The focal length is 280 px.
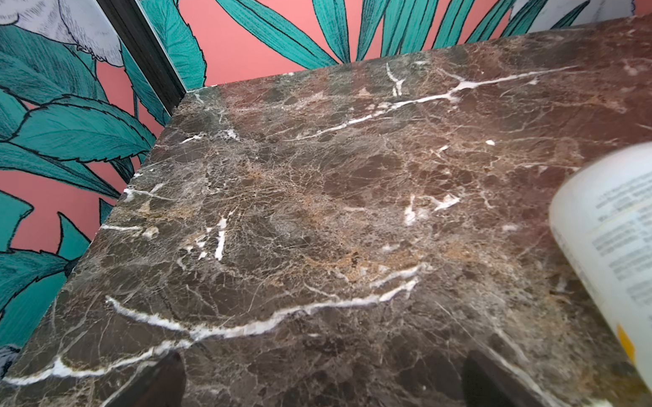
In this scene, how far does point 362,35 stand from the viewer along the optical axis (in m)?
0.381

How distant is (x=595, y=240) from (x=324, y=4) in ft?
1.184

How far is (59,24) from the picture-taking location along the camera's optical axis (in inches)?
11.75

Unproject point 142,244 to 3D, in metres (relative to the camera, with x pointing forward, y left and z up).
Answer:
(0.240, 0.157, -0.033)

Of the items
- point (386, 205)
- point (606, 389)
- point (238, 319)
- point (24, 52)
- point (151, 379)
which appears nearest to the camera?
point (151, 379)

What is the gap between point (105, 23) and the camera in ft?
1.159

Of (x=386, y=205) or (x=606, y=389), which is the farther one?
(x=386, y=205)

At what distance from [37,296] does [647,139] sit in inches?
20.66

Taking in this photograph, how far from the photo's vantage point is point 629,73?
259mm

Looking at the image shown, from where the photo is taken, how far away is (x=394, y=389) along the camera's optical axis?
146 mm

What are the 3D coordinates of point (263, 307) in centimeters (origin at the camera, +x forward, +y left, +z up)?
(18.6, 4.1, -6.4)

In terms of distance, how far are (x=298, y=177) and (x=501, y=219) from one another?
0.521 ft

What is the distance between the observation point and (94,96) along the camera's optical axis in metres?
0.331

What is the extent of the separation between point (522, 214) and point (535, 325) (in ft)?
0.230

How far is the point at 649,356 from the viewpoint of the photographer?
11.0 centimetres

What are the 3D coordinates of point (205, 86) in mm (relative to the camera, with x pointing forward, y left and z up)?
(402, 172, 155)

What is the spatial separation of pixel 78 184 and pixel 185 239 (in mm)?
175

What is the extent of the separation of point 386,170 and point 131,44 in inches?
14.99

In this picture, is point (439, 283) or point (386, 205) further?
point (386, 205)

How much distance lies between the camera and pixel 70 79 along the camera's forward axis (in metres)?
0.305

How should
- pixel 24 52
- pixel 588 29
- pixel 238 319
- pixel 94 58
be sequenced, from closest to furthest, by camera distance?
pixel 238 319 → pixel 24 52 → pixel 588 29 → pixel 94 58

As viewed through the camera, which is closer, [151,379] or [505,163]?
[151,379]

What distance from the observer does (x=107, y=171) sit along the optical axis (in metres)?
0.341
